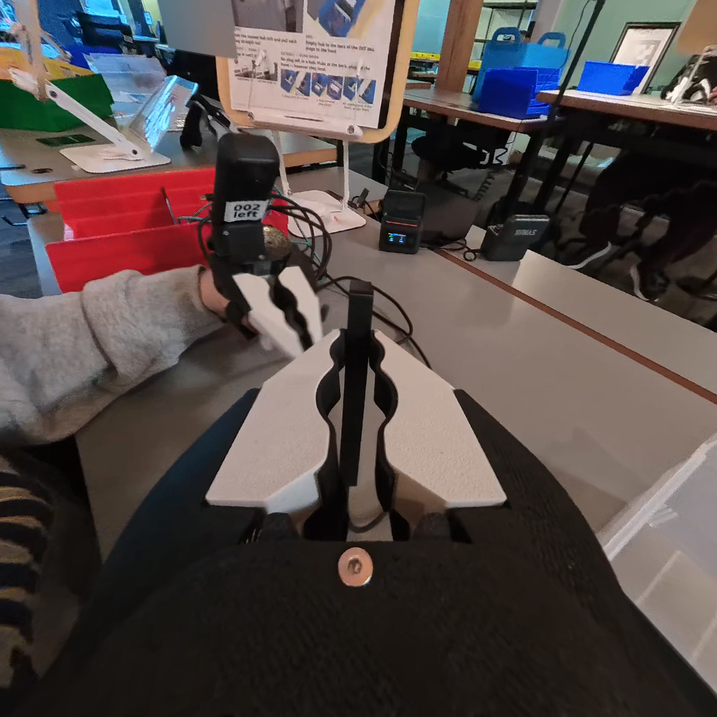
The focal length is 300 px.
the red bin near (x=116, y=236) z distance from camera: 35.0 cm
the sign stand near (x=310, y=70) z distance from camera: 50.3 cm
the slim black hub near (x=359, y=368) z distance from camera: 13.6 cm
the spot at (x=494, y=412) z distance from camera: 33.2 cm
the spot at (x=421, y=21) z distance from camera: 356.9 cm
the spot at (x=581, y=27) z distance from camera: 257.4 cm
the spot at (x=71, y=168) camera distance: 62.8 cm
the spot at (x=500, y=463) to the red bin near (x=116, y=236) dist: 45.2 cm
